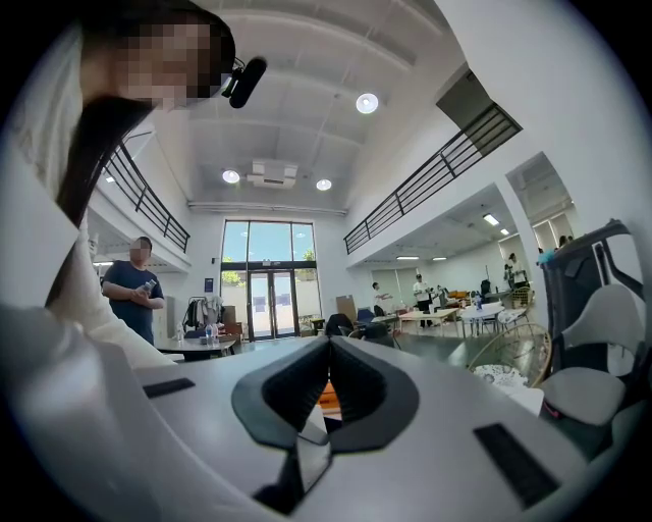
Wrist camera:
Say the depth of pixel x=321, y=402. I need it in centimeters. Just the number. 34.8
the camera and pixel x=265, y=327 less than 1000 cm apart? Yes
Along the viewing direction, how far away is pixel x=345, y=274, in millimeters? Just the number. 5577
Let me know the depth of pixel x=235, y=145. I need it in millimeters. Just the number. 3372
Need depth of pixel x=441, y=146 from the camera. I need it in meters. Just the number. 2.289
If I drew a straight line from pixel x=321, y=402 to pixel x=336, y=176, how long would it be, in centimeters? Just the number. 614.8
